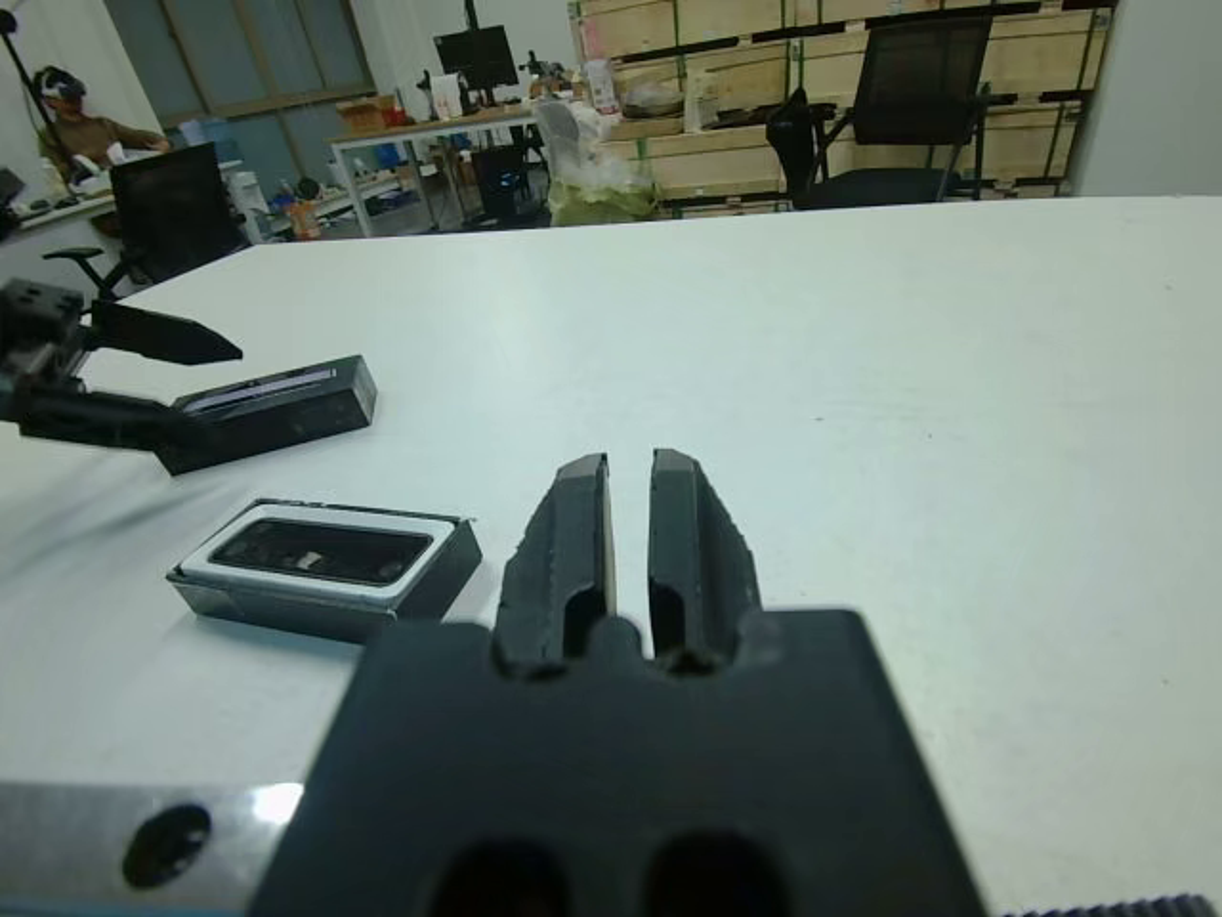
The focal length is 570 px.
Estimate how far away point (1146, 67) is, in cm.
171.8
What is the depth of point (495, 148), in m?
3.576
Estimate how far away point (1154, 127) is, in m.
1.760
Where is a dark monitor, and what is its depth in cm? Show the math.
Location: (478, 52)
Edges: (444, 67), (511, 53)
Size in pixels = sqrt((511 - 444)^2 + (67 - 53)^2) = 68 px
True size: about 40.5 cm
Distance = focal length * true size / size in pixels = 570 * 40.5 / 68 = 339.5 cm
